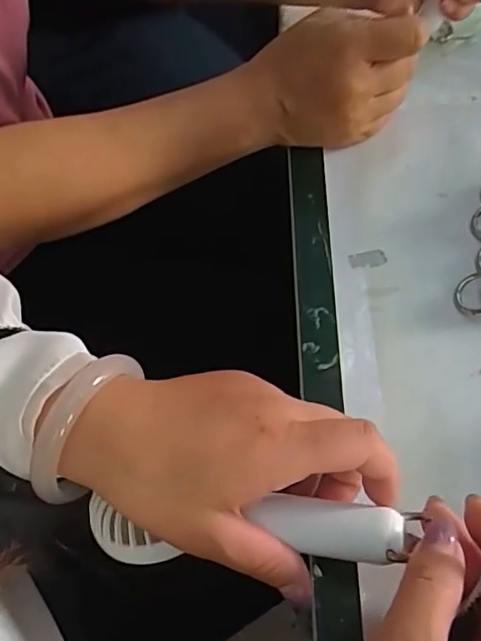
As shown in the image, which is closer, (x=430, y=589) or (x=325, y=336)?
(x=430, y=589)

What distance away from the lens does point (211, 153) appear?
0.41 metres

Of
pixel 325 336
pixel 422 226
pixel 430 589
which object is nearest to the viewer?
pixel 430 589

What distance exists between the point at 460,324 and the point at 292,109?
0.18 meters

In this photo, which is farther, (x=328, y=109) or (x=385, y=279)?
(x=328, y=109)

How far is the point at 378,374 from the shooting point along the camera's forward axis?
0.31 metres

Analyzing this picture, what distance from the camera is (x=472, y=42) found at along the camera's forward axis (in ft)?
1.55

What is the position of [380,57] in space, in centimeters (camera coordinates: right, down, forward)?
(9.0, -16.1, 36.7)

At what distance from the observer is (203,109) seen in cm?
39.4

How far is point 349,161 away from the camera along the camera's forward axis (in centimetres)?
41.5

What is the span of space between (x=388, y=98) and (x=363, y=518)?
0.29 m

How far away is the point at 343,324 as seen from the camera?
1.081 ft

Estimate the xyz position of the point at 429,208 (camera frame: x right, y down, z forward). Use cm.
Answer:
(13.0, -7.2, 37.8)

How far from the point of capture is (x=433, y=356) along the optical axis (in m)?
0.31

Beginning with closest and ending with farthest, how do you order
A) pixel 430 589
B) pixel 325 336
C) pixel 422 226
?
pixel 430 589 → pixel 325 336 → pixel 422 226

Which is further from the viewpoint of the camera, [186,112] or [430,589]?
[186,112]

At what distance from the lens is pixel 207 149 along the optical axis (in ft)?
1.33

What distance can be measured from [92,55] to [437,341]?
2.328 feet

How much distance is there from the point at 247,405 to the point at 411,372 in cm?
13.0

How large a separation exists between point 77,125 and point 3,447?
23.2cm

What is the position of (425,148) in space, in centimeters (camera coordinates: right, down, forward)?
(13.6, -12.0, 41.2)

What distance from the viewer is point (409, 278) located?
344 millimetres

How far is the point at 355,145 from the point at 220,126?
0.328 feet
